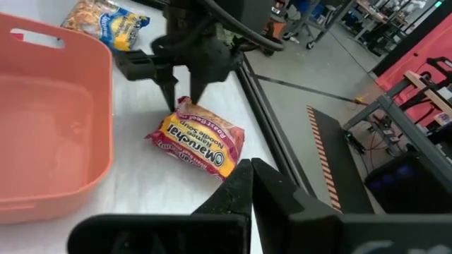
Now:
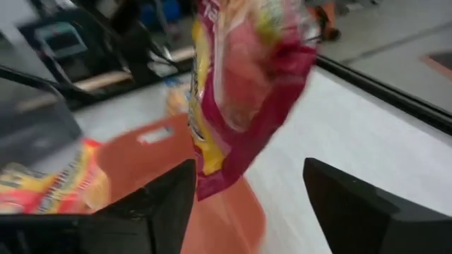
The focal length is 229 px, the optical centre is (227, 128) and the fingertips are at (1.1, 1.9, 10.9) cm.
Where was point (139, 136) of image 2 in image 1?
[15, 27]
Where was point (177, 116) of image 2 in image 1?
[77, 33]
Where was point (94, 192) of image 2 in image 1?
out of view
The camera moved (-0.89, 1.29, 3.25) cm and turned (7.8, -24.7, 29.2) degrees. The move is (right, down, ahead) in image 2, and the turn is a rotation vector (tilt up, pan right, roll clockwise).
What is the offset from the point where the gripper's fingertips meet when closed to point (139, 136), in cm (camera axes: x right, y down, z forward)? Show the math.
In image 1: (15, 27)
Lens distortion: small
Without the rotation = (15, 27) rotated by (-7.8, 24.7, -29.2) degrees = (143, 145)
Parallax in y = 145 - 136 = 9 px, too small to triangulate
Depth by eye ≈ 28.8 cm
Right of the camera = (x - centre x) · depth / focal length = (139 - 227) · 28.8 / 229 = -11.1 cm
Down from the camera = (y - centre y) · depth / focal length = (136 - 128) · 28.8 / 229 = 1.0 cm
Offset = (right, down, depth) - fingertips = (-11.1, 1.0, 28.8) - (1.1, 1.9, 10.9) = (-12.2, -0.9, 17.9) cm
If I closed now, would that point be between the fingertips? no
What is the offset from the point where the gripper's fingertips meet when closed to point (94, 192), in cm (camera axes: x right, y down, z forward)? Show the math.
In image 1: out of view, so can't triangulate
Depth by eye ≈ 28.0 cm
Right of the camera ≈ -16.4 cm
Down from the camera ≈ 8.0 cm
Offset = (right, down, depth) - fingertips = (-16.4, 8.0, 28.0) - (1.1, 1.9, 10.9) = (-17.5, 6.1, 17.1) cm
If I closed now, would that point be between the fingertips? no
